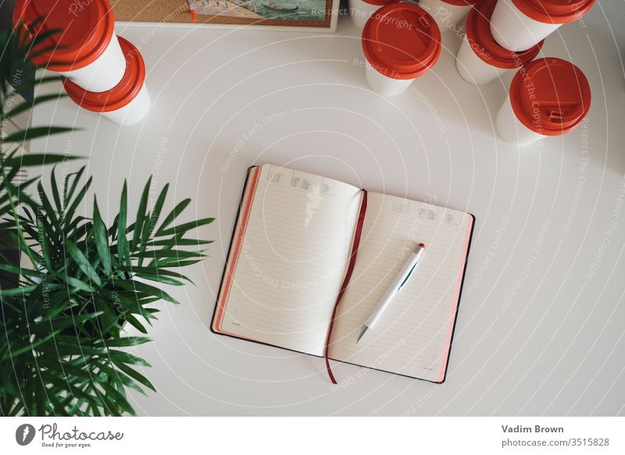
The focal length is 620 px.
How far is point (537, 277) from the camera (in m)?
0.754
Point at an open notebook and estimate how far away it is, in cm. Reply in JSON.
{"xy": [316, 265], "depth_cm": 72.1}
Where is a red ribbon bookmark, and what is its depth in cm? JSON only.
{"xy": [345, 280], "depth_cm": 72.8}
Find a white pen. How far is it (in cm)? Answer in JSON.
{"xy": [394, 288], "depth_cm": 71.4}
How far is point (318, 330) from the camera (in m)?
0.718
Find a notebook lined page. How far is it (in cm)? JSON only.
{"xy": [292, 259], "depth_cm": 72.2}
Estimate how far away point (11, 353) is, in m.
0.567
